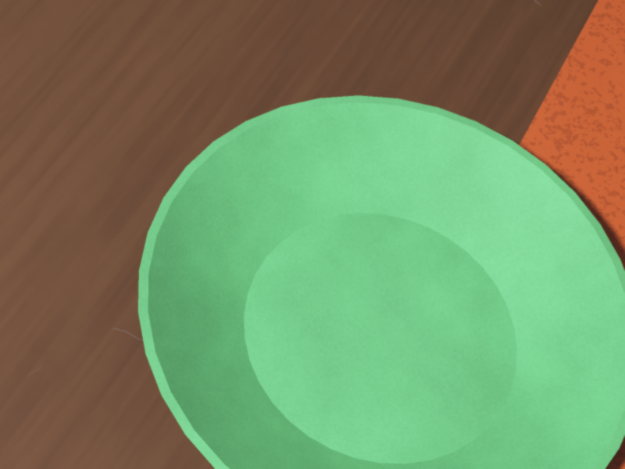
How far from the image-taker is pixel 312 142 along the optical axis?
47.9 cm

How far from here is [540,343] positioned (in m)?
0.47

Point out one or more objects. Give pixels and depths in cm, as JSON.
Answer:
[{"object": "plate", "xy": [383, 298], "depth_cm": 46.8}]

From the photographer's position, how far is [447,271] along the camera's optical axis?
18.81 inches

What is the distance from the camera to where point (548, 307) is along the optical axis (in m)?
0.47

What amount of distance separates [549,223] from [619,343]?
0.05 m

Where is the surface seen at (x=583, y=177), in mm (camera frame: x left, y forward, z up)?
(-101, 516, 21)

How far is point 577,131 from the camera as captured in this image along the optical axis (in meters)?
0.53

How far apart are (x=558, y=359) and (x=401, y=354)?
5.3 cm

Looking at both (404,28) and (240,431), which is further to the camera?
(404,28)

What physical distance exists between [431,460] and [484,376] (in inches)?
1.46

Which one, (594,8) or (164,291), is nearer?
(164,291)

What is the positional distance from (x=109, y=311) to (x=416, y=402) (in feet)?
0.34

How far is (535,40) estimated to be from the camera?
0.55 m

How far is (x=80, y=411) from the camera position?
432mm

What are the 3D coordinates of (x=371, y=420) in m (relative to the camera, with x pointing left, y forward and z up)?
(-0.019, 0.443, -0.059)

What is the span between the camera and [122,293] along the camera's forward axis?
45.6cm

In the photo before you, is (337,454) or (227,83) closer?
(337,454)
